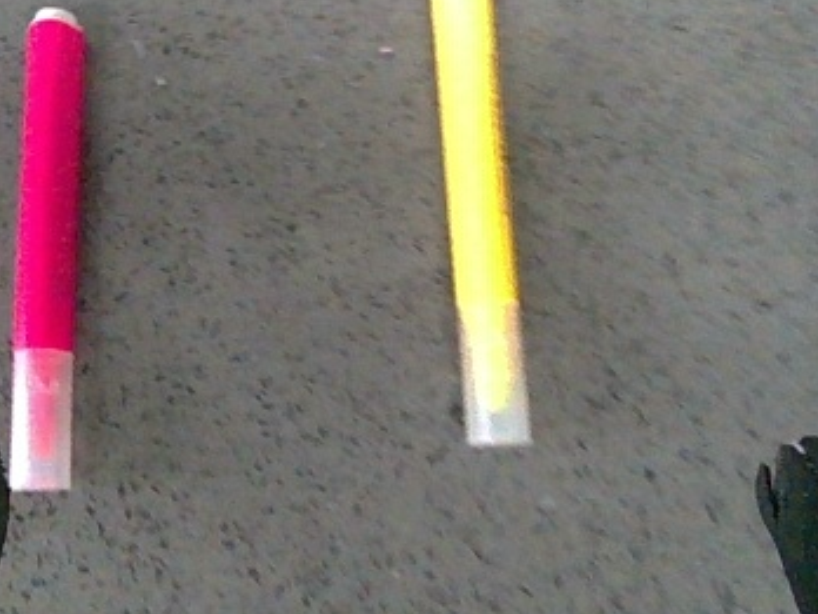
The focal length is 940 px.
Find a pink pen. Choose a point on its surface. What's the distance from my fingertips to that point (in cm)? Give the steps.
Where the fingertips would meet: at (368, 461), depth ≈ 10.0 cm
Pink pen: at (55, 41), depth ≈ 25.8 cm
Ahead = object depth - fingertip depth = 25.8 - 10.0 = 15.8 cm
Right of the fingertips ≈ -7.4 cm
Down from the fingertips ≈ -8.0 cm
Distance = sqrt(ahead^2 + right^2 + down^2) = sqrt(15.8^2 + (-7.4)^2 + (-8.0)^2) = 19.2 cm
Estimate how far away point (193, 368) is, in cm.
24.5
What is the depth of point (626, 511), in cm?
22.9
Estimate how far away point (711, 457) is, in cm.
23.1
